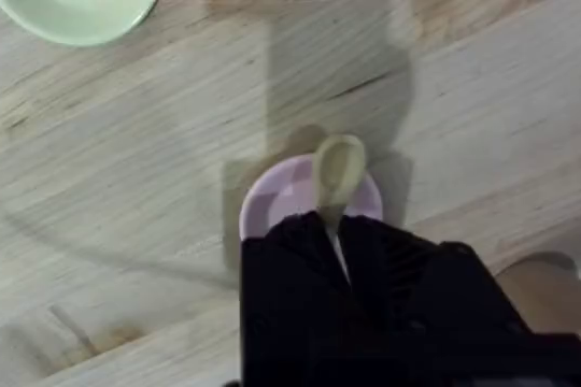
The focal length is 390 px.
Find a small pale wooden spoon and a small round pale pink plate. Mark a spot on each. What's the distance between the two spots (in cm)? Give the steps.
Small pale wooden spoon: at (338, 172), depth ~ 20.0 cm
Small round pale pink plate: at (275, 199), depth ~ 21.7 cm
Gap in the image plane ~ 3.3 cm
Depth gap = 21.7 - 20.0 = 1.7 cm
Distance = sqrt(gap in the image plane**2 + depth gap**2) = sqrt(3.3**2 + 1.7**2) = 3.7 cm
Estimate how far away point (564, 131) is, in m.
0.219
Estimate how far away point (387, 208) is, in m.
0.229
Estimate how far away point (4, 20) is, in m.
0.180
